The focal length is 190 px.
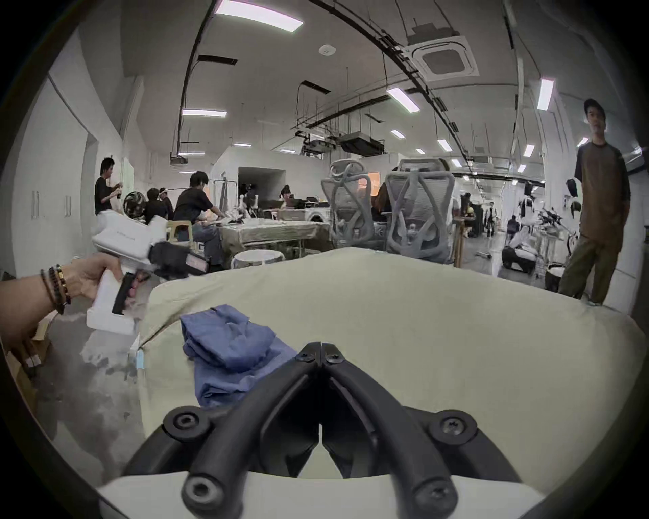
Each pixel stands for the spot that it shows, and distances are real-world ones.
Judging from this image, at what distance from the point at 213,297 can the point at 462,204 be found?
213.4cm

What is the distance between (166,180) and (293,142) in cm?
527.8

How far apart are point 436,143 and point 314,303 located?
7995mm

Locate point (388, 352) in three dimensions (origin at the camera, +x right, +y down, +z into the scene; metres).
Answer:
(0.119, 0.174, 0.322)

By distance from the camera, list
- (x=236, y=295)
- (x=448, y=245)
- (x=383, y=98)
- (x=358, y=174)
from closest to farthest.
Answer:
1. (x=236, y=295)
2. (x=448, y=245)
3. (x=358, y=174)
4. (x=383, y=98)

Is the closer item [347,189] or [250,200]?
[347,189]

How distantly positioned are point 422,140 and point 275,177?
5.822 m

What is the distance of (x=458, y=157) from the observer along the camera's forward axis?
5652mm

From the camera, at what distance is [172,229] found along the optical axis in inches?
65.19

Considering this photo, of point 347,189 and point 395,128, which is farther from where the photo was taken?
point 395,128

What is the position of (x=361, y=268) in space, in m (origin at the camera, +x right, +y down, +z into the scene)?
(0.163, 0.038, 0.849)

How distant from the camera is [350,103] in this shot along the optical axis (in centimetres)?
503.3

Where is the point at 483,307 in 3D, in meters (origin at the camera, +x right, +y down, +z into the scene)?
(0.483, 0.147, 0.442)

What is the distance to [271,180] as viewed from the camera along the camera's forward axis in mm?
6653

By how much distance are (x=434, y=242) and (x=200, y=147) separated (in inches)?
330.23

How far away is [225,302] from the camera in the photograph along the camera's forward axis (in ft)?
1.623

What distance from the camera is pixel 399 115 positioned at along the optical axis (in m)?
5.255

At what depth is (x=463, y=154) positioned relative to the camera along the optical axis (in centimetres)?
537.8

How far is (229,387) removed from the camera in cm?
18.7

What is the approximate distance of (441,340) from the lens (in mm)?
340

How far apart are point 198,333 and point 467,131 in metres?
8.561

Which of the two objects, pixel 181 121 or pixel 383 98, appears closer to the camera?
pixel 383 98

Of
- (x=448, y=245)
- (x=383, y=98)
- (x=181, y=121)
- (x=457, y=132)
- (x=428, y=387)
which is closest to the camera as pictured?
(x=428, y=387)
